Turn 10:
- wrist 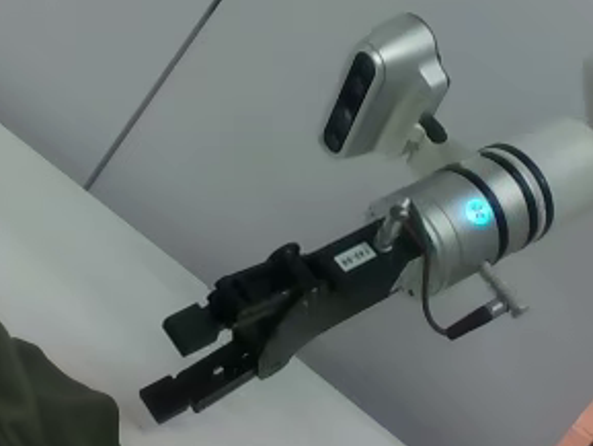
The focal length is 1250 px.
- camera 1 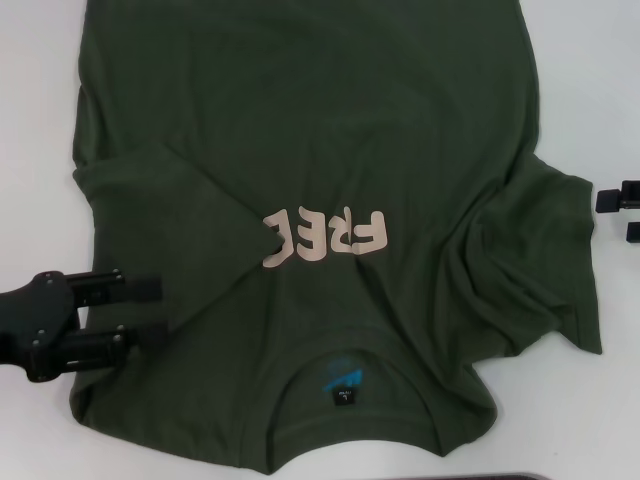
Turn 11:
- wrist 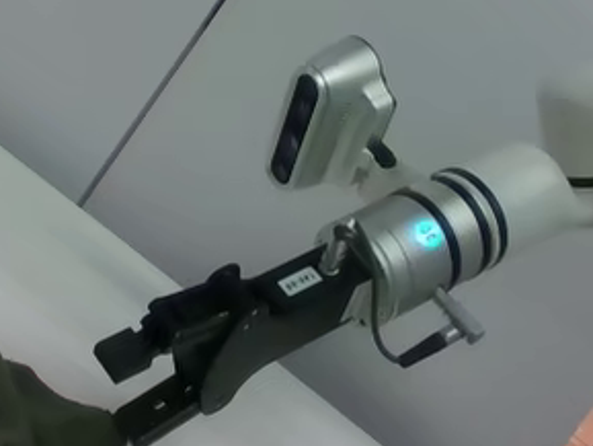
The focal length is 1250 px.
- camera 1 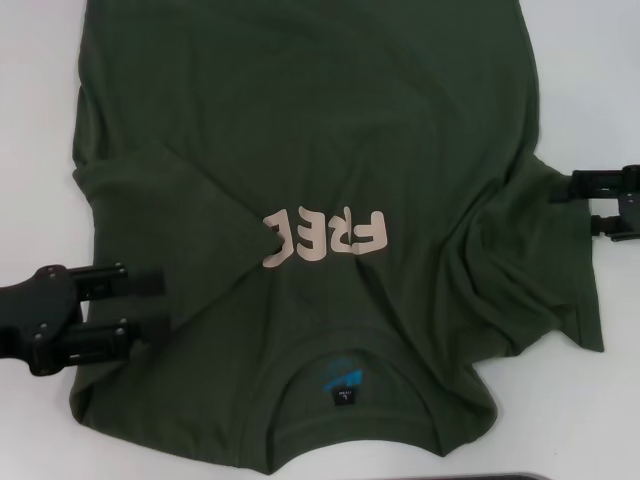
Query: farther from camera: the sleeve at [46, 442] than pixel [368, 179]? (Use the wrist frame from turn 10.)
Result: Nope.
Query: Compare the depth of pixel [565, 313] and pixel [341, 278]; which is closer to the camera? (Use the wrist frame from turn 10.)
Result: Pixel [341, 278].
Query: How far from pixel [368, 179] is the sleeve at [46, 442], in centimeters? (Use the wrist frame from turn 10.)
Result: 46.0 cm.
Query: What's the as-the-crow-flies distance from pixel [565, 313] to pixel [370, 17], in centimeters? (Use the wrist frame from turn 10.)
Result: 24.8 cm.
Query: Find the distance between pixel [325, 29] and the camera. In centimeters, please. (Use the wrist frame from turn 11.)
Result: 89.8 cm.
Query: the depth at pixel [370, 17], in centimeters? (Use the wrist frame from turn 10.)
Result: 89.4 cm.
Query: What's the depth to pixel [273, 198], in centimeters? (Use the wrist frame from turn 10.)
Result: 92.3 cm.
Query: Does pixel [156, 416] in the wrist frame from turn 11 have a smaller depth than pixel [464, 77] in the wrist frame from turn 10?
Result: Yep.
